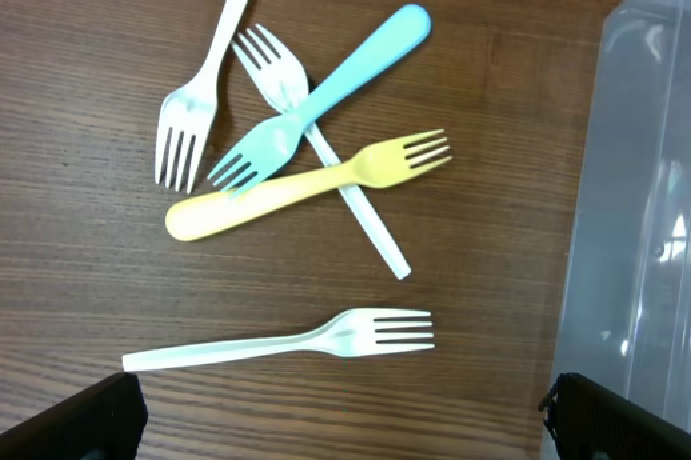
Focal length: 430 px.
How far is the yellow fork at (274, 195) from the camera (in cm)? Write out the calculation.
Real size: about 16.3 cm
Opposite edges: (166, 226), (447, 146)
Size in the image = sqrt((447 - 166)^2 + (226 - 146)^2) = 292 px
Distance = focal length * real size / size in the image = 430 * 16.3 / 292 = 24.0 cm
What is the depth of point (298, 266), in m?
0.243
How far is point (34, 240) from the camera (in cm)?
23.0
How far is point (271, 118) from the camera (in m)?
0.231
